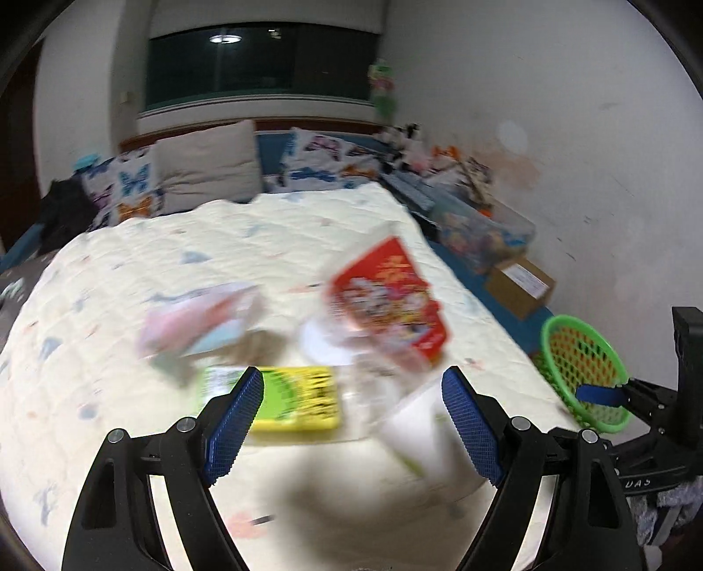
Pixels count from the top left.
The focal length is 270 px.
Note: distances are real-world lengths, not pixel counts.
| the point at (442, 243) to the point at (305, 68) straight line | 2012 millimetres. |
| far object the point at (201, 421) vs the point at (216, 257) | The point at (216, 257). |
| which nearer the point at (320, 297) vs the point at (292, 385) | The point at (292, 385). |
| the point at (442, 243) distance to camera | 1155 millimetres. |
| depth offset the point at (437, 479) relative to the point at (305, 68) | -1550 millimetres. |
